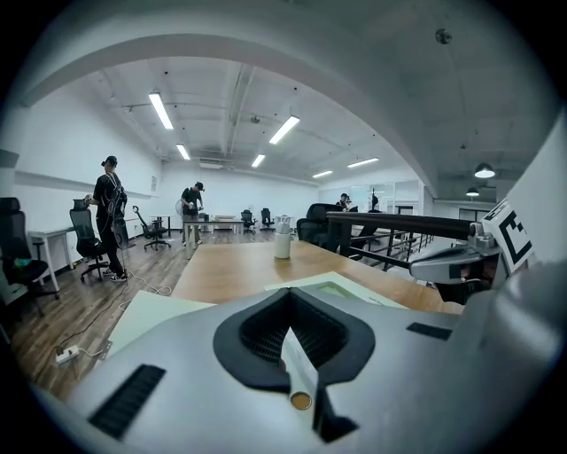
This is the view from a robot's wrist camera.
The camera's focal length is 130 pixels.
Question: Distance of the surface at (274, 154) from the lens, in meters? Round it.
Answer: 4.92m

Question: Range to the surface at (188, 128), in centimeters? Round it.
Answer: 272cm

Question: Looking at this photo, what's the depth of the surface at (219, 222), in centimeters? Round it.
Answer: 238cm

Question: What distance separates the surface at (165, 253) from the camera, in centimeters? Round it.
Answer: 231cm

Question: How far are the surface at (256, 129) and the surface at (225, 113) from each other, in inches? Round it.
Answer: 42in

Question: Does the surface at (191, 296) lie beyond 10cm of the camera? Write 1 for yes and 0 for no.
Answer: 1

